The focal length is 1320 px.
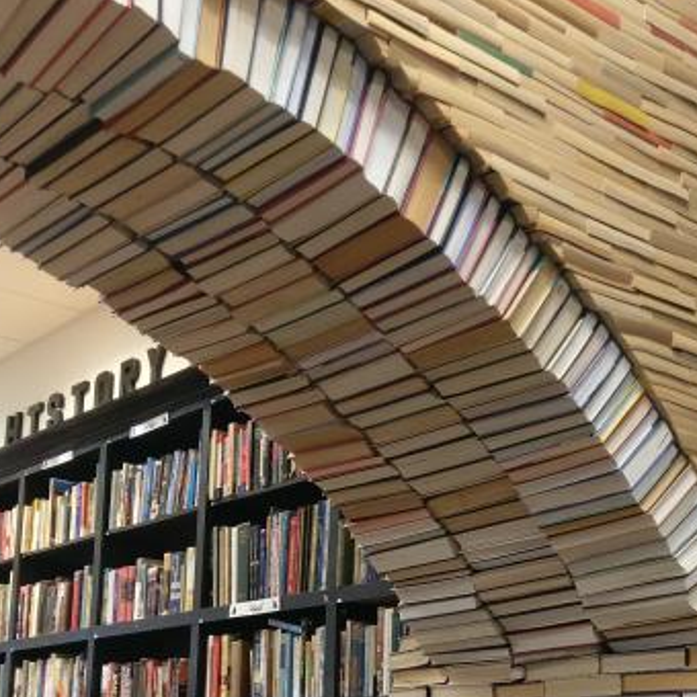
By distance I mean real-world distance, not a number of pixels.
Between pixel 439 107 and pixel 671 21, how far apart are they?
2.29 feet

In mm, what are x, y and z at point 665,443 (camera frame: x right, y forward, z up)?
(512, 2122, -154)

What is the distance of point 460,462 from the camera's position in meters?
2.20

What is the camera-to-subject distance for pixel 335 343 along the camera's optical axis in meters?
2.11

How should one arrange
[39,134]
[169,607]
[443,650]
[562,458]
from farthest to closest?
[169,607]
[443,650]
[562,458]
[39,134]

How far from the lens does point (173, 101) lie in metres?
1.67

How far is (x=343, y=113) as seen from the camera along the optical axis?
1.76 meters

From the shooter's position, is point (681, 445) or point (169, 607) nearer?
point (681, 445)

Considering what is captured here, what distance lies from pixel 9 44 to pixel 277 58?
0.32 m

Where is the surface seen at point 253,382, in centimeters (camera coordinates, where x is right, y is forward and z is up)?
(-16, 226, -6)

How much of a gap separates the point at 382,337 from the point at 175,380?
2517mm

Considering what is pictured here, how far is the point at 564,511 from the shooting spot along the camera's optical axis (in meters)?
2.15

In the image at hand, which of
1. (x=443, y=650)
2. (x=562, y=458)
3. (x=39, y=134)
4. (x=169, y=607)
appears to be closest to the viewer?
(x=39, y=134)

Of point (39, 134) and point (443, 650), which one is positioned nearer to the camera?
point (39, 134)

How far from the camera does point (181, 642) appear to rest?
4.69 meters

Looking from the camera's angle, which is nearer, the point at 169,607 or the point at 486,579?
the point at 486,579

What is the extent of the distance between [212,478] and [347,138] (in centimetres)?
261

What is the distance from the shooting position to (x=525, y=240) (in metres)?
2.00

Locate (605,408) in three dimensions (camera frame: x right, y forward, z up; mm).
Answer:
(401, 2053, -94)

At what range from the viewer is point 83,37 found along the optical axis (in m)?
1.57

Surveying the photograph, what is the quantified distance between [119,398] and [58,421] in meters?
0.67

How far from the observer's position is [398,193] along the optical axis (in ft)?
5.96

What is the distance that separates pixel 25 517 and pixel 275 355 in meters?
3.54
